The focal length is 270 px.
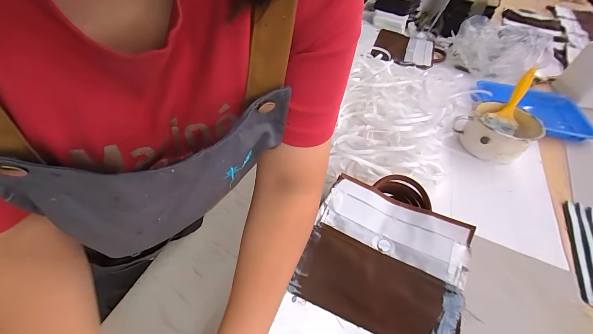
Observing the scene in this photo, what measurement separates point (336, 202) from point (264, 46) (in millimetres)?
320

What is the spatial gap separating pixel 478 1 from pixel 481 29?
5.49 inches

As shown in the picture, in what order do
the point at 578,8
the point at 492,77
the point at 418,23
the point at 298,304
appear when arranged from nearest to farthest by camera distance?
the point at 298,304 → the point at 492,77 → the point at 418,23 → the point at 578,8

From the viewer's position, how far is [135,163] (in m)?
0.193

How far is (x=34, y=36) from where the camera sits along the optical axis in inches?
5.17

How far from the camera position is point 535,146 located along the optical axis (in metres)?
0.689

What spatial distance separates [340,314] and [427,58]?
0.981 m

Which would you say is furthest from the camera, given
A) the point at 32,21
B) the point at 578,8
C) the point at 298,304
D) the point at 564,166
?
the point at 578,8

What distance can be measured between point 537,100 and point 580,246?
61.0 cm

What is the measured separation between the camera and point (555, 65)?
42.66 inches

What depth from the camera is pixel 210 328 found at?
0.378 m

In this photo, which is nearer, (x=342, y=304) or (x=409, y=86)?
(x=342, y=304)

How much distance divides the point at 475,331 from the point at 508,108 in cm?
54.2

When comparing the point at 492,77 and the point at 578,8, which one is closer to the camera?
the point at 492,77

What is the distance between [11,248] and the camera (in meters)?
0.228

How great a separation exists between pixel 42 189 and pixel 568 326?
659 mm

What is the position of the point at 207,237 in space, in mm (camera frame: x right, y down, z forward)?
(-151, 120, 458)

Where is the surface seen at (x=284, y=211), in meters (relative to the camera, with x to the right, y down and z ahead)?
(-0.013, 0.048, 0.294)

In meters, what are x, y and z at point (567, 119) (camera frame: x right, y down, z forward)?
(0.798, -0.141, 0.797)

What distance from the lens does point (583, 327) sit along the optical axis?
412 millimetres

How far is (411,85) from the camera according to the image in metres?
0.758

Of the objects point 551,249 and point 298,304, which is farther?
point 551,249

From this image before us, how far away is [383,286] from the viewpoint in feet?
1.330
